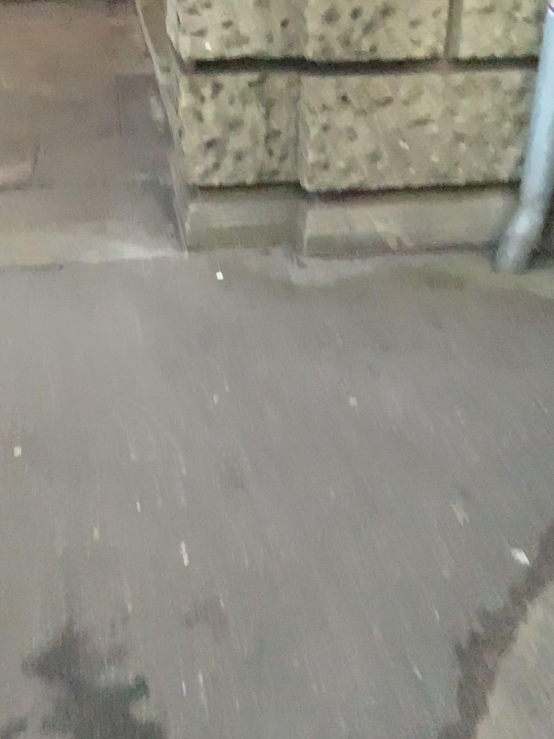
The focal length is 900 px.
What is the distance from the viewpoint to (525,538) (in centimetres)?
220

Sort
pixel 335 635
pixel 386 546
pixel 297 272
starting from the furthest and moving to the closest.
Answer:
pixel 297 272, pixel 386 546, pixel 335 635

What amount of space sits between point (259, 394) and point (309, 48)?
1510mm

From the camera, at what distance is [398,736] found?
1698 millimetres

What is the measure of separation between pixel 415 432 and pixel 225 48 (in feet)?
5.89

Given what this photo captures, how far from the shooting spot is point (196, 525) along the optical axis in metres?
2.23

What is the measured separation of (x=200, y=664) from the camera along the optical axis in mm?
1843

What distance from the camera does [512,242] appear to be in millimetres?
3643

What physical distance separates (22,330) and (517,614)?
194 cm

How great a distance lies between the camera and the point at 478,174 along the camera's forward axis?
3.72 meters

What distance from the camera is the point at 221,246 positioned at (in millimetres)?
3780

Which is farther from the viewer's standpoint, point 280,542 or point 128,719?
point 280,542

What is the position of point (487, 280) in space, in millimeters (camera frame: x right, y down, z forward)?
(839, -355, 3571)

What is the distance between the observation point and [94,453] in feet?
8.19

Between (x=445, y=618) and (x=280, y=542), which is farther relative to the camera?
(x=280, y=542)

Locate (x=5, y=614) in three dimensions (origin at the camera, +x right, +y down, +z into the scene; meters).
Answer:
(-0.59, 0.53, 1.96)

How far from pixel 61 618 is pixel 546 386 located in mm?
1663

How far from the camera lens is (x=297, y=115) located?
359 cm

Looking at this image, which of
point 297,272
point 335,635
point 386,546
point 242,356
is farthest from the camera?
point 297,272

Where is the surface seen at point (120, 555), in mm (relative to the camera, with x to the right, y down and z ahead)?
(-371, 437, 2134)

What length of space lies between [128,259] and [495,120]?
1608mm

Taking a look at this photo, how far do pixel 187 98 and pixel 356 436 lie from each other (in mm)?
1687
